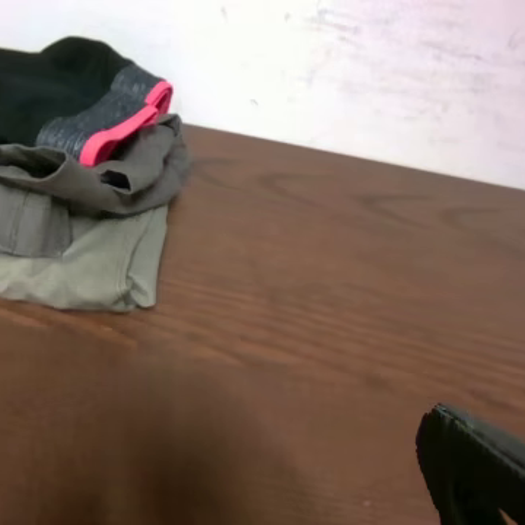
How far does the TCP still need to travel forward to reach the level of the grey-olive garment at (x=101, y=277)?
Something like 21.1 cm.
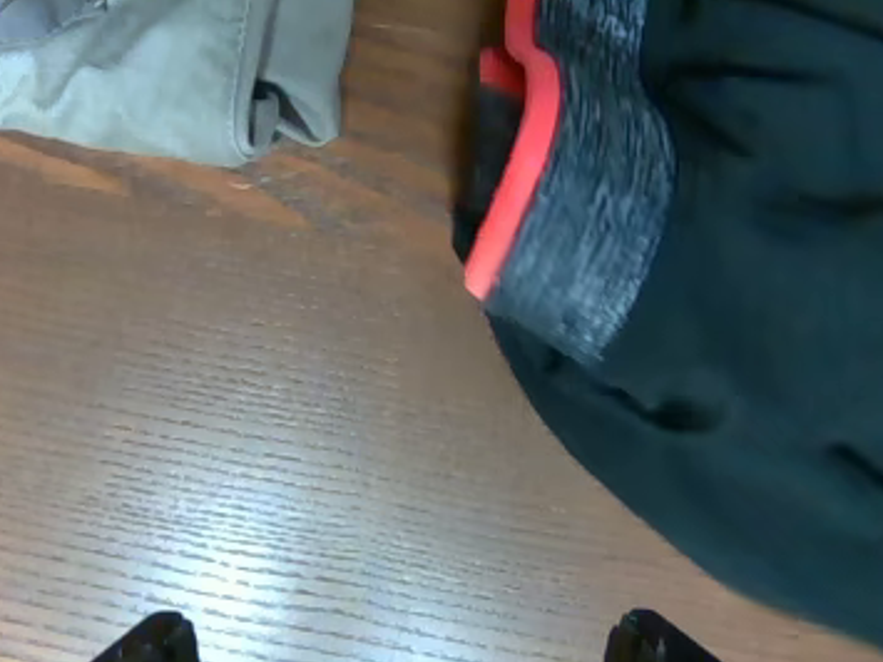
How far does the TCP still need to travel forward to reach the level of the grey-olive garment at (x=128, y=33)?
Something like 17.7 cm.
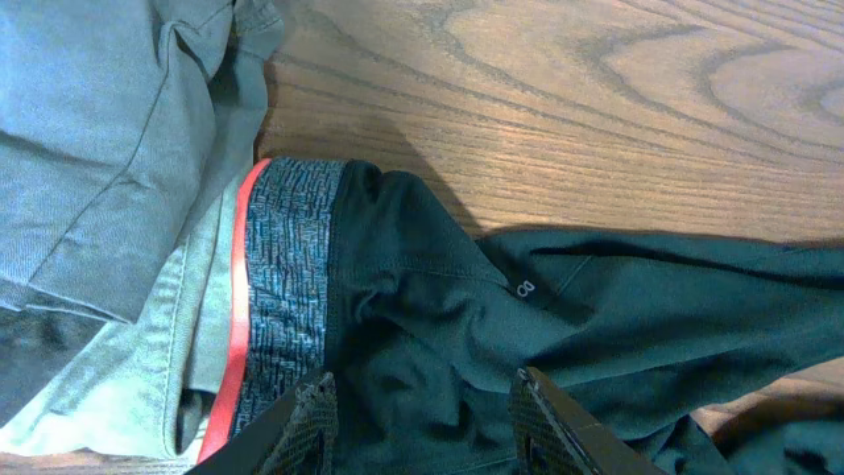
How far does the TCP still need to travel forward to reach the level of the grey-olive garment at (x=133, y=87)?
Something like 9.1 cm.
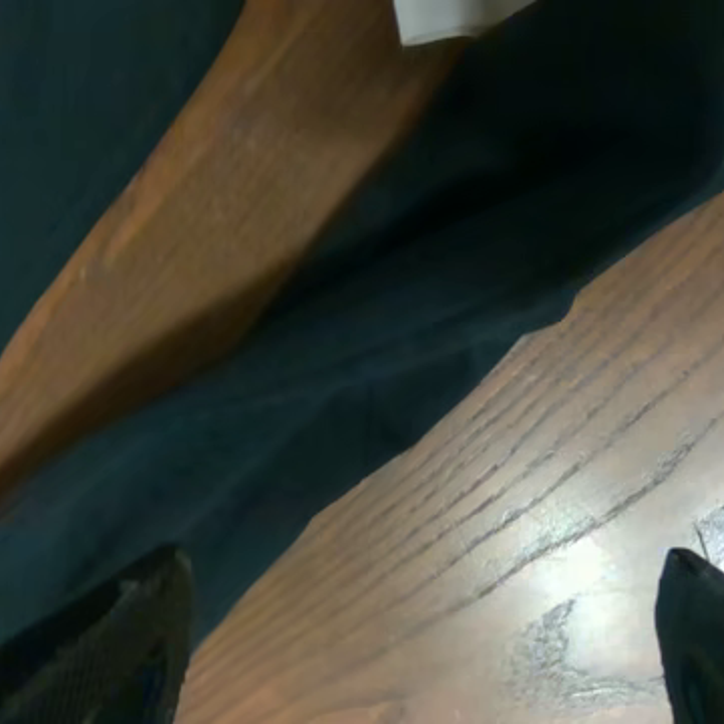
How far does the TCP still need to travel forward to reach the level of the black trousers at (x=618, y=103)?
Something like 10.3 cm.
